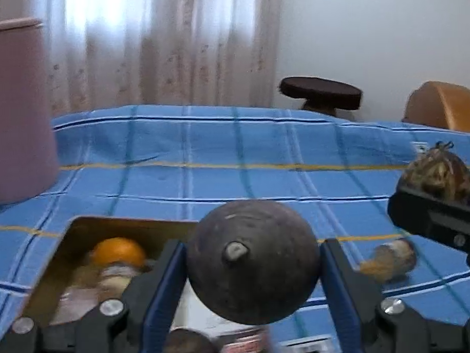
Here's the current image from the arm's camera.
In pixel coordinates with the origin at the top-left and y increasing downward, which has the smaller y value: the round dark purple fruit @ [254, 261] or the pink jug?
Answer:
The pink jug
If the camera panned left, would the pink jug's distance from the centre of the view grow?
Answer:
No
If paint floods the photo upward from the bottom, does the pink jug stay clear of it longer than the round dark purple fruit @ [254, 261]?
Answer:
Yes
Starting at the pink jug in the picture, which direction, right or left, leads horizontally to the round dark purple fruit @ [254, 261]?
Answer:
Right
